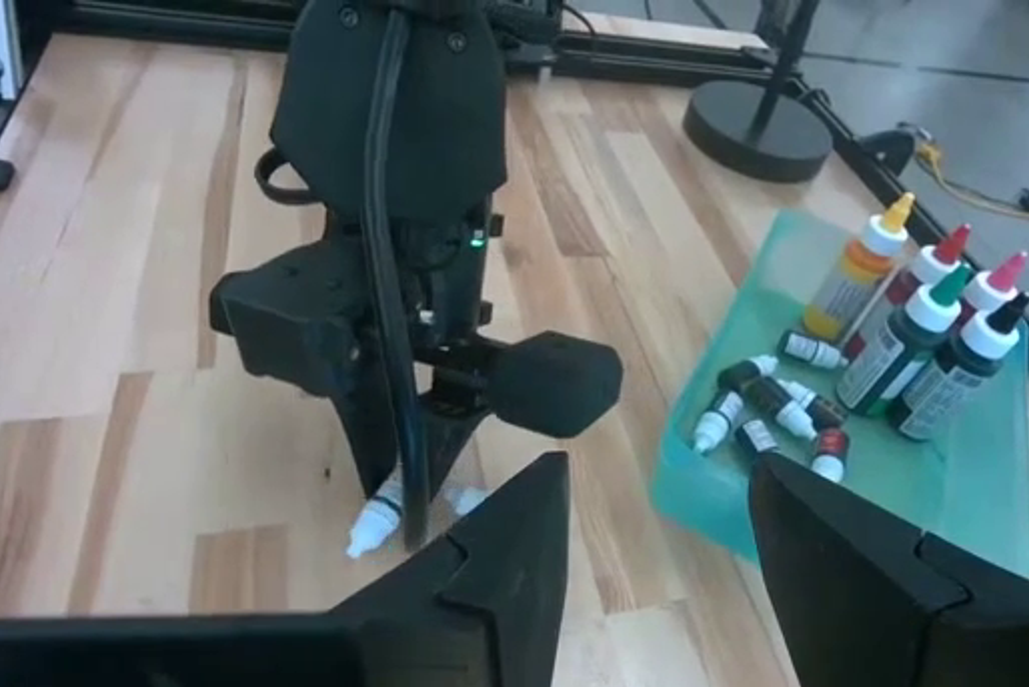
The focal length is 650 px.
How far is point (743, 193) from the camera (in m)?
0.608
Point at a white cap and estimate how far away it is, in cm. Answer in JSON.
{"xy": [985, 299], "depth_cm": 40.2}
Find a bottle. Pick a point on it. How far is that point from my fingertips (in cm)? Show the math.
Where the fingertips would meet: pixel (660, 475), depth ≈ 10.9 cm
Bottle: pixel (963, 367), depth ≈ 38.5 cm
Ahead = object depth - fingertip depth = 38.5 - 10.9 = 27.6 cm
Right of the fingertips ≈ 20.8 cm
Down from the fingertips ≈ -1.7 cm
Straight-line distance = √(ahead² + right² + down²) = √(27.6² + 20.8² + (-1.7)²) = 34.6 cm
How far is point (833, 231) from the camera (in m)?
0.463
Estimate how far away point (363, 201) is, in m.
0.182
